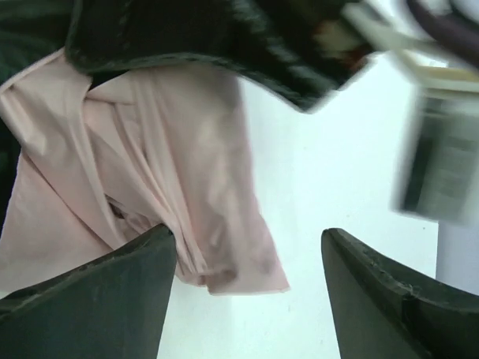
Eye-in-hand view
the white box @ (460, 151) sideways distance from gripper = 6 centimeters right
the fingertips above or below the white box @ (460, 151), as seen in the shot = below
